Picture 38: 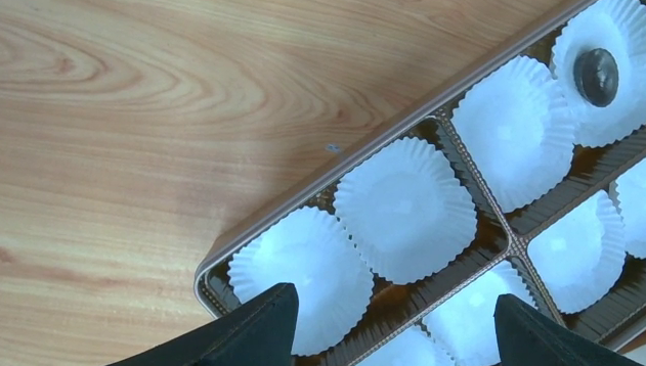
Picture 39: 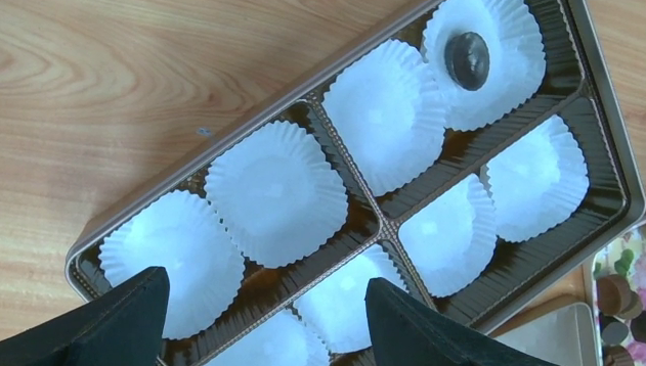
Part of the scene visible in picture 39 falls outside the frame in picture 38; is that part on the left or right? Right.
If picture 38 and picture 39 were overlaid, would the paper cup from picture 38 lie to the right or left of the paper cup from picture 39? Right.
